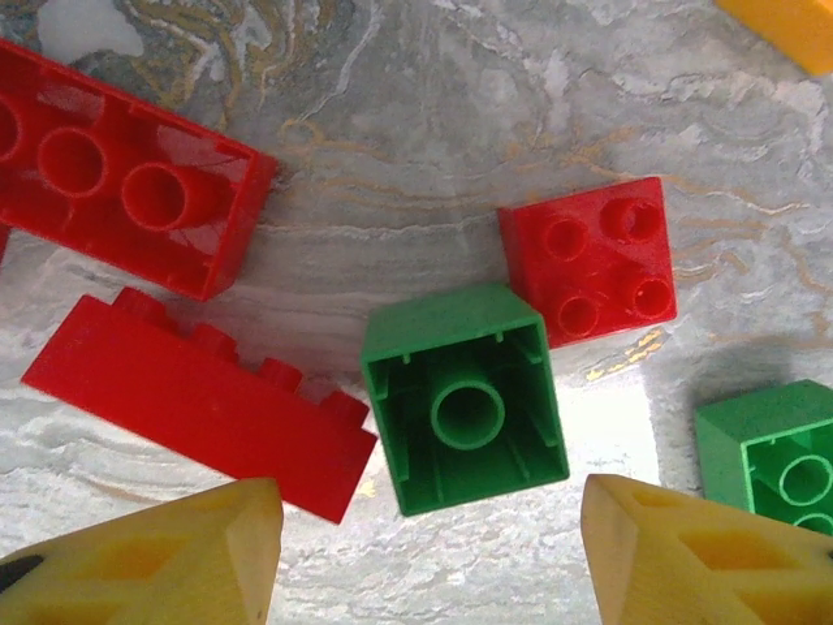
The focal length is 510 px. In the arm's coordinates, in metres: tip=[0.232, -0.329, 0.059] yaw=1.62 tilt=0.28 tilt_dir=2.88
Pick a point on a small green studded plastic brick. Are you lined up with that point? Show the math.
Small green studded plastic brick: pixel (456, 363)
Where the gripper would land: (430, 505)
Offset right in the picture ≈ 0.005 m
Offset up in the picture ≈ 0.025 m
Picture right, in the arm's axes = (cos(yaw), sin(yaw)) = (cos(1.62), sin(1.62)) = (-0.049, 0.999)
Picture up, in the arm's axes = (-sin(yaw), cos(yaw)) = (-0.999, -0.049)
Move = offset right × picture right + offset up × picture up = 0.005 × (-0.049, 0.999) + 0.025 × (-0.999, -0.049) = (-0.025, 0.004) m
Target = tip + move = (0.232, -0.329) + (-0.025, 0.004) = (0.207, -0.325) m
Distance to move = √((-0.025)² + 0.004²) = 0.025 m
Lined up (within 0.02 m)? 0.025 ≥ 0.02, so no
